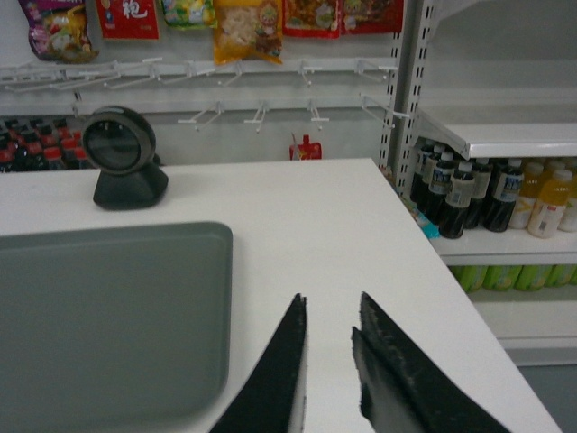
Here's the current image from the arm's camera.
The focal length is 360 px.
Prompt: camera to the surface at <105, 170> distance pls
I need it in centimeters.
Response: 50.2 centimeters

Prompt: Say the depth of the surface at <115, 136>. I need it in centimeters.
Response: 49.1 centimeters

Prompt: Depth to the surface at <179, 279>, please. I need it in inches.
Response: 15.2 inches

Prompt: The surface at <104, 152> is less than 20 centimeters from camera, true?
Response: No

